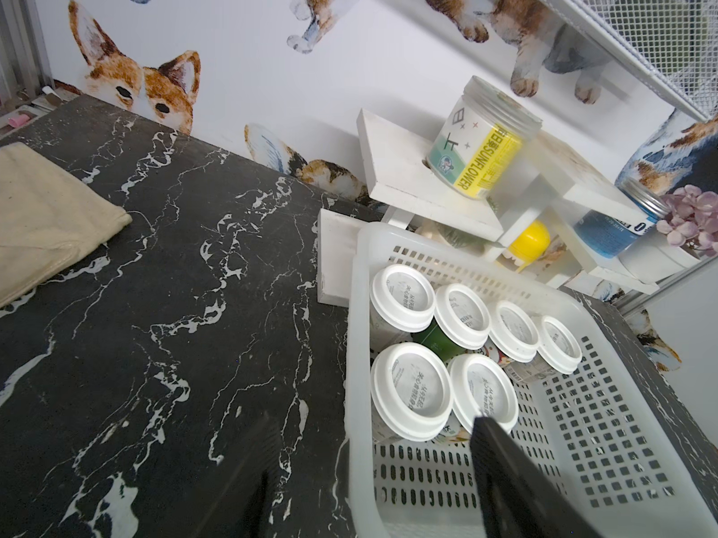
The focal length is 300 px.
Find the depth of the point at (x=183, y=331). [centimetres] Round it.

The camera is 28 cm from the point at (x=183, y=331).

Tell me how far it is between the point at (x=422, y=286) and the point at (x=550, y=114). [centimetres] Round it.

It's about 35 cm.

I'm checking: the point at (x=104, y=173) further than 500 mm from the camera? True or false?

false

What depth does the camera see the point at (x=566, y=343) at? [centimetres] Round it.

37 cm, roughly.

